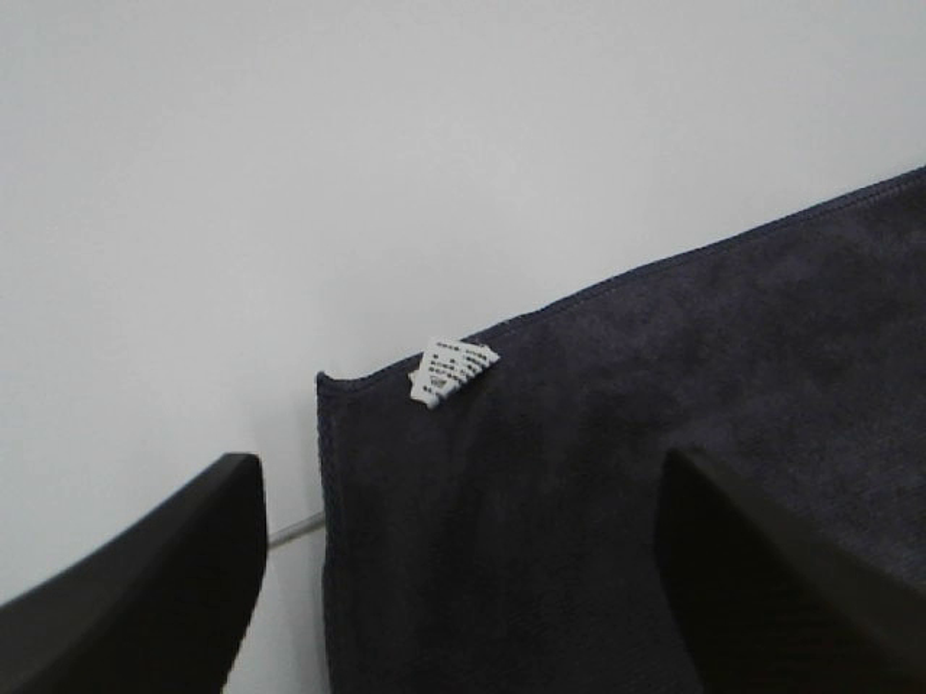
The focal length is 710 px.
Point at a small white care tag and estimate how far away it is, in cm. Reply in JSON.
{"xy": [452, 362], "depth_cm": 22.1}
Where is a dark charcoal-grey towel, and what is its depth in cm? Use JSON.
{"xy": [489, 564], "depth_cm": 18.6}
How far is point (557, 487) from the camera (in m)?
0.197
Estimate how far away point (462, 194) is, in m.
0.266
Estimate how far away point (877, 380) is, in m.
0.207
